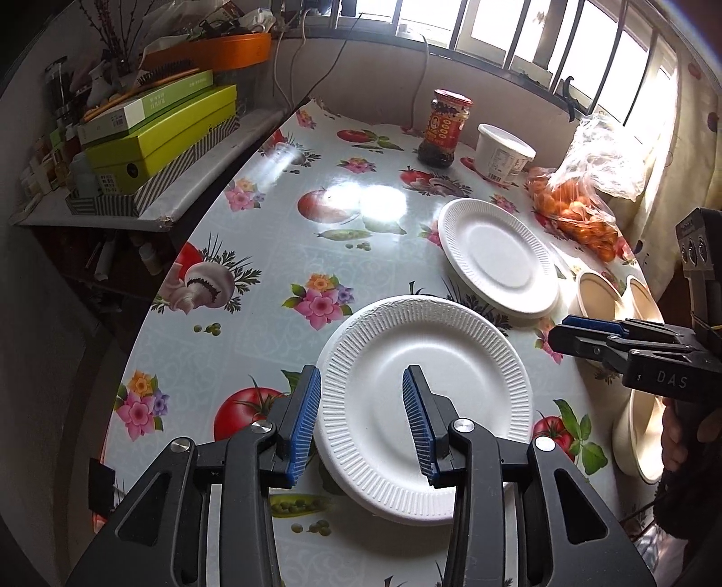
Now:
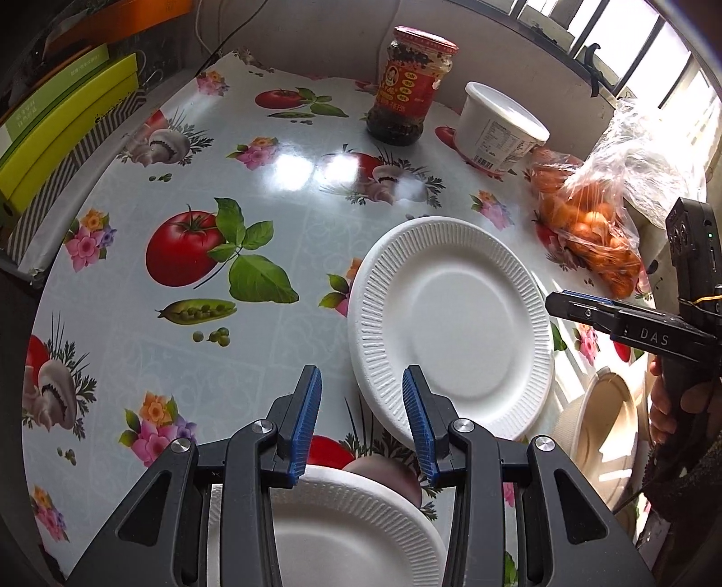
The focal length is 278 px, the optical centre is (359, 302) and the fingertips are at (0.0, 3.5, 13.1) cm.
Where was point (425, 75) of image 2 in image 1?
[455, 121]
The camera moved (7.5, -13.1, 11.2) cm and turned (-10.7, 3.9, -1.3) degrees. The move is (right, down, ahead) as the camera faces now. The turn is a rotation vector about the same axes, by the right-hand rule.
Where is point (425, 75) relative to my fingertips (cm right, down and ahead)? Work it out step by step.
In image 1: (455, 121)
Lens distortion: too large to triangulate
Estimated depth ≈ 19.2 cm
Right of the camera ≈ 6.3 cm
Down from the camera ≈ -21.7 cm
From the fingertips = (right, down, depth) - fingertips = (6.3, -21.7, 19.2) - (0.0, 3.5, 13.1) = (6.3, -25.2, 6.1) cm
Between the fingers? no
